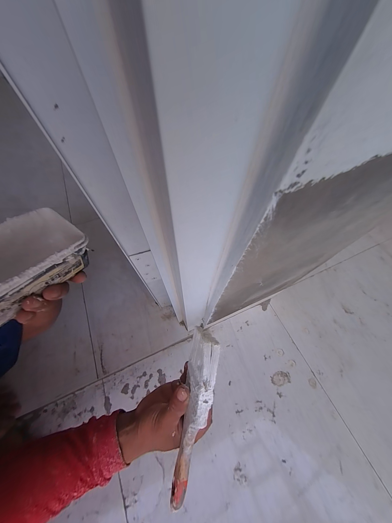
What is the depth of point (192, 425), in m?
0.194
